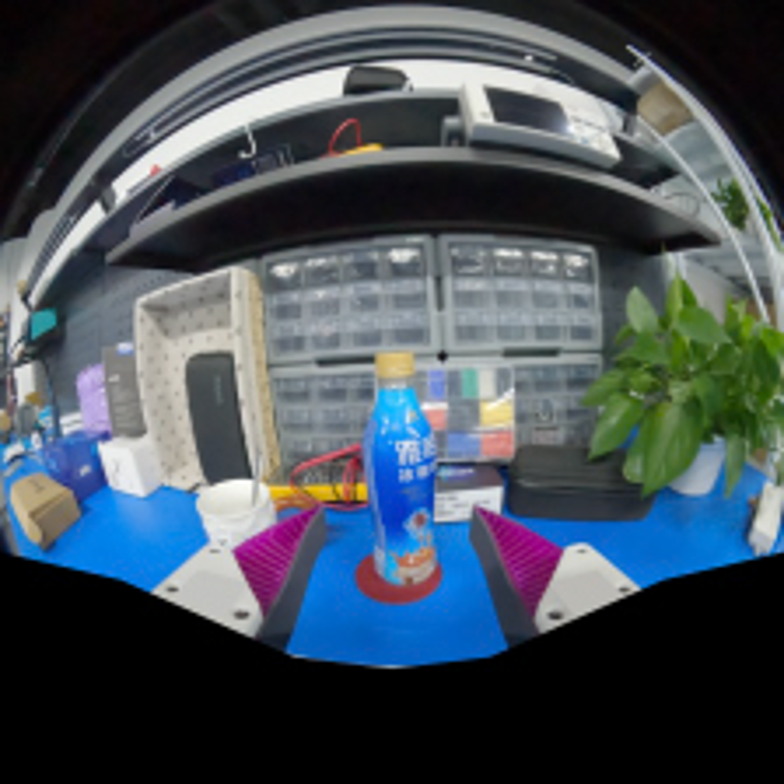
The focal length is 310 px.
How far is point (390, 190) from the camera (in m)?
0.379
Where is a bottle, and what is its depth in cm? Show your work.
Position in the image: (397, 446)
Edges: (365, 469), (432, 469)
Size in the image = 432 − 365 = 67 px
Real size ≈ 5.2 cm
Depth = focal length × real size ÷ size in the image = 310 × 5.2 ÷ 67 = 24.1 cm
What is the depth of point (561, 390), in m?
0.454
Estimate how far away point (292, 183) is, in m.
0.318
